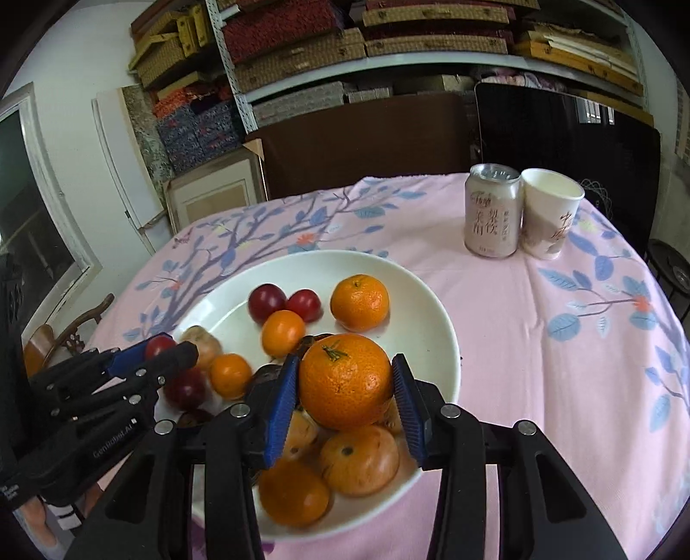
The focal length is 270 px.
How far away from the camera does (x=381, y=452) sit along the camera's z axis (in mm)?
116

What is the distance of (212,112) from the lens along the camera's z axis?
94.4cm

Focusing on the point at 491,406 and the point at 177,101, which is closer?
the point at 491,406

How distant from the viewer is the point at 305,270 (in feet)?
0.890

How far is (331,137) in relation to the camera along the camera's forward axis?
895mm

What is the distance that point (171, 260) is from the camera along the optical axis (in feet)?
1.472

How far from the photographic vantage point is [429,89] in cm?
75.8

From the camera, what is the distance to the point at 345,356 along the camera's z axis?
10.7 cm

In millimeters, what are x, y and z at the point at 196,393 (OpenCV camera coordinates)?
(-116, 77, 173)

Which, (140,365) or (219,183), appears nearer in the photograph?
(140,365)

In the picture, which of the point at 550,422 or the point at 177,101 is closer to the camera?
the point at 550,422

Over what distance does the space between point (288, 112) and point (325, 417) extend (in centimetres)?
116.0

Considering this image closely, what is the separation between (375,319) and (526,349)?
0.412 feet

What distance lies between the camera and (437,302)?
0.611 feet

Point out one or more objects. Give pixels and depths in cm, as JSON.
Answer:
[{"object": "counter", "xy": [561, 345], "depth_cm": 15.9}, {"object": "can", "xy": [493, 211], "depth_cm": 22.0}]

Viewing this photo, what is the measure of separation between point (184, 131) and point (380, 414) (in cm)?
155.4

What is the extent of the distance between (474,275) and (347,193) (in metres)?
0.278

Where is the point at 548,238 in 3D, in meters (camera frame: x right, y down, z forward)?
(0.209, -0.057, 0.212)
